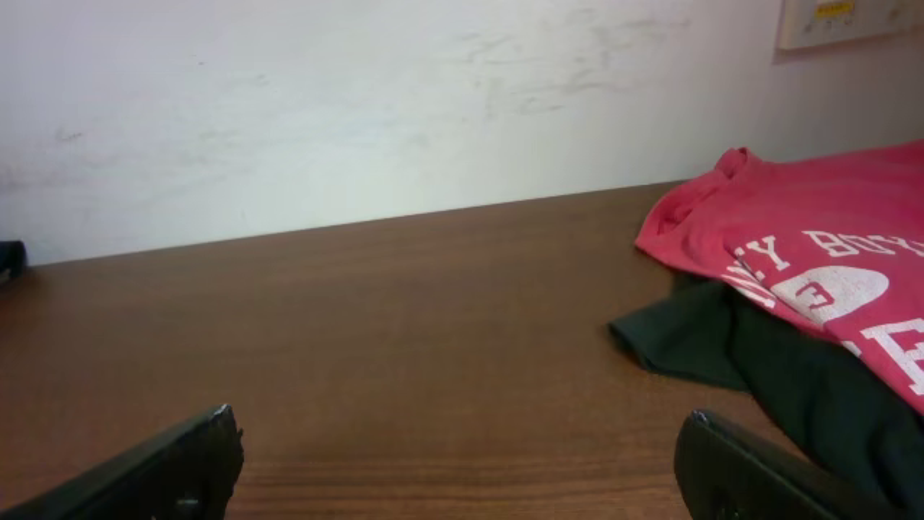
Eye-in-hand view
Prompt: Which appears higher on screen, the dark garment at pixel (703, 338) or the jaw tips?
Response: The dark garment at pixel (703, 338)

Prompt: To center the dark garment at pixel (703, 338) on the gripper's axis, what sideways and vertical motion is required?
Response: Right by 176 mm, down by 121 mm

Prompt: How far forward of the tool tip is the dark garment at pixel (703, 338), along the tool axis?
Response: Approx. 211 mm

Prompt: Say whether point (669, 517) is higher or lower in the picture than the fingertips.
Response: Lower

